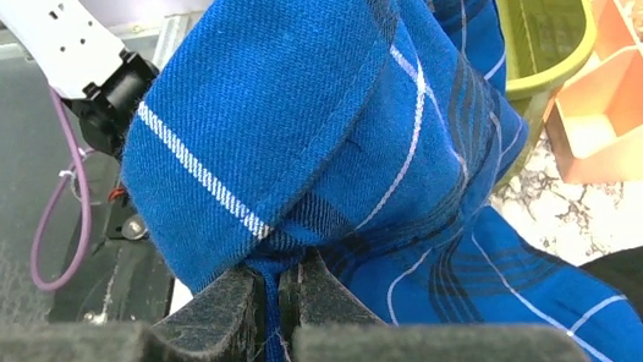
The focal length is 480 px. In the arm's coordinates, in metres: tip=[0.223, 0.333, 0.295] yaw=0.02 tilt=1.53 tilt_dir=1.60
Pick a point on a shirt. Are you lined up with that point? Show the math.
Shirt: pixel (313, 91)
Going straight down, the gripper lands at: (281, 237)
Offset right in the image ≈ 0.018 m
Offset up in the image ≈ 0.004 m
Image right, in the arm's axes = (cos(yaw), sin(yaw)) = (cos(0.02), sin(0.02)) = (1.000, 0.020)
Image up, in the arm's axes = (-sin(yaw), cos(yaw)) = (-0.020, 1.000)
Move = offset right * image right + offset up * image up = 0.018 * (1.000, 0.020) + 0.004 * (-0.020, 1.000) = (0.018, 0.004) m
Target = tip + move = (0.223, 0.333) + (0.018, 0.004) = (0.241, 0.337) m
Length of the move = sqrt(0.018^2 + 0.004^2) = 0.018 m
Lined up (within 0.02 m)? 0.018 < 0.02, so yes
